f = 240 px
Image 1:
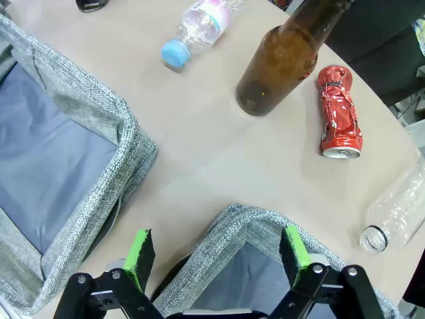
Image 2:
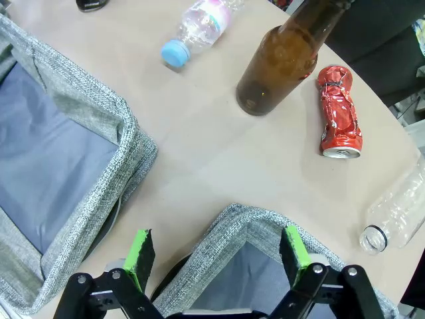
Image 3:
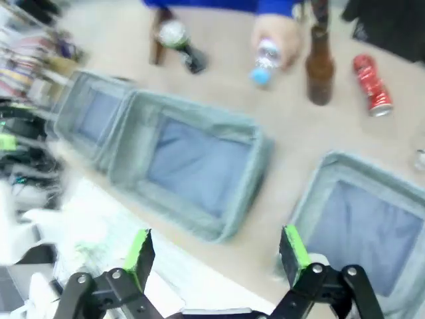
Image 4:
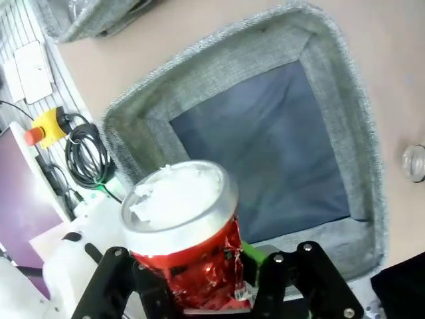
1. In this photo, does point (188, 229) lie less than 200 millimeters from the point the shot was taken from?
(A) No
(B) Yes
(B) Yes
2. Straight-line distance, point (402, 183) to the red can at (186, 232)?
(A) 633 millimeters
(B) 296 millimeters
(B) 296 millimeters
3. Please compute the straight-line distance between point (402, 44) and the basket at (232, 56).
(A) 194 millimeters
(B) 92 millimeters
(A) 194 millimeters
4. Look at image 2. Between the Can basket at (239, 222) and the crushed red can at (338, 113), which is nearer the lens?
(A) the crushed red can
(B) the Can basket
(B) the Can basket
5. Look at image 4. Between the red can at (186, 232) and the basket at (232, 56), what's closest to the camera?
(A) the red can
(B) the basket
(A) the red can
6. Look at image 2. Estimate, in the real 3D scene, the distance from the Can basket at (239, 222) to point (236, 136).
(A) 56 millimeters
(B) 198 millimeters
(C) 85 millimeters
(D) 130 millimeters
(D) 130 millimeters
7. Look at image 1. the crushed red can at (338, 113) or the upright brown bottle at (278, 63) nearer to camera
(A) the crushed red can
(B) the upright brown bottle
(B) the upright brown bottle
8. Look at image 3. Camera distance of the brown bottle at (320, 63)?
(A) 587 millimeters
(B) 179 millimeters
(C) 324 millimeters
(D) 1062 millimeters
(C) 324 millimeters
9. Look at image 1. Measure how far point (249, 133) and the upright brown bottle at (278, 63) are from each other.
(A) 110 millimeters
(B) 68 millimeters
(A) 110 millimeters
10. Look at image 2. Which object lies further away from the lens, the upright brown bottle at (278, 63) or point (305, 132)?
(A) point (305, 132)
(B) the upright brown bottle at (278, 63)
(A) point (305, 132)
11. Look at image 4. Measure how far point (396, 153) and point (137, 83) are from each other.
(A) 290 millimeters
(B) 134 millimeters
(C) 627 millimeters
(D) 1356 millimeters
(A) 290 millimeters
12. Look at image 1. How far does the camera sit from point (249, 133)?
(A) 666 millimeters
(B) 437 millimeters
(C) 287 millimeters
(C) 287 millimeters
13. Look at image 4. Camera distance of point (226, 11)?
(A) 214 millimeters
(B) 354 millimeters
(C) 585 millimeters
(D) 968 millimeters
(A) 214 millimeters
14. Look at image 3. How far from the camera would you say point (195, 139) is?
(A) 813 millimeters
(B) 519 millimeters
(B) 519 millimeters
